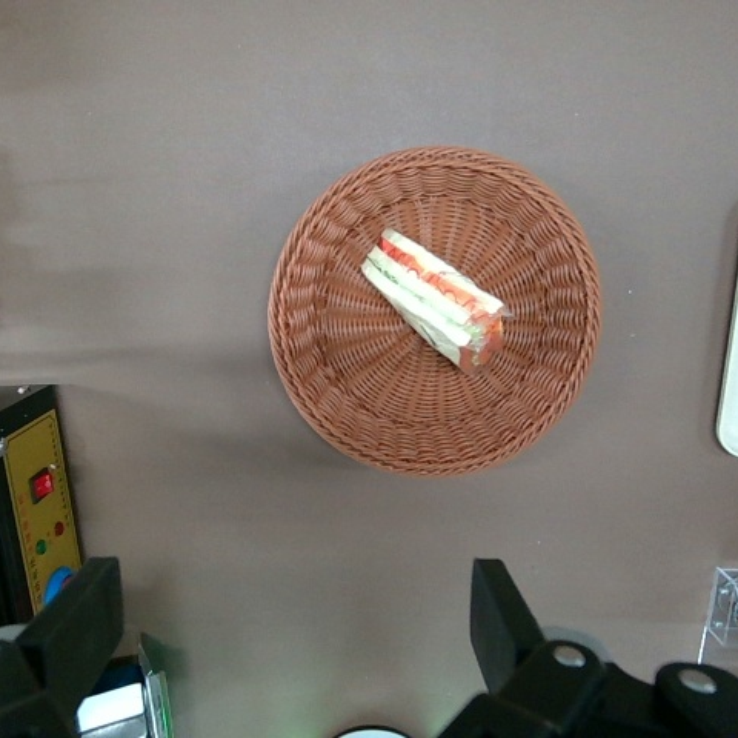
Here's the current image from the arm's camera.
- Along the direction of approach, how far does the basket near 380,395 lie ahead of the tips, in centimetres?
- 42.5 centimetres.
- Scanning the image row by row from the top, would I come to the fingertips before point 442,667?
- Yes.
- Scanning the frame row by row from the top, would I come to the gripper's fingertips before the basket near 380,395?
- No.
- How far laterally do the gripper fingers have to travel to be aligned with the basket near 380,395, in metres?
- 0.049 metres right.
